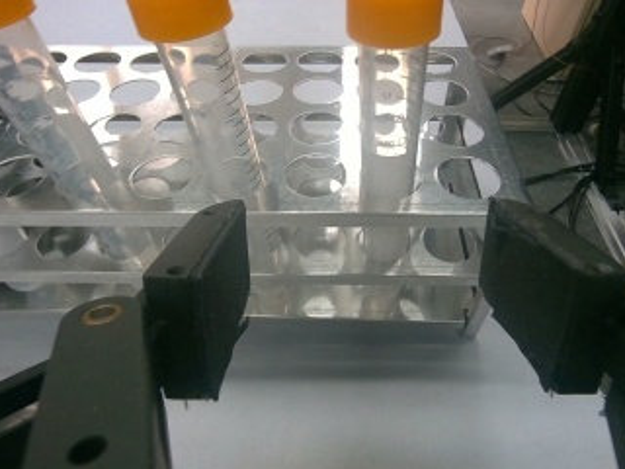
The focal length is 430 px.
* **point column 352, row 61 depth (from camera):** 6.9 in.
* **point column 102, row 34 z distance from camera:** 14.2 in.
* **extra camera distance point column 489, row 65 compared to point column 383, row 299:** 58.5 in.
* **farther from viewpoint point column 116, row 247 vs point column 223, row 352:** Point column 116, row 247.
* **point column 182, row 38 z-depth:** 3.6 in.
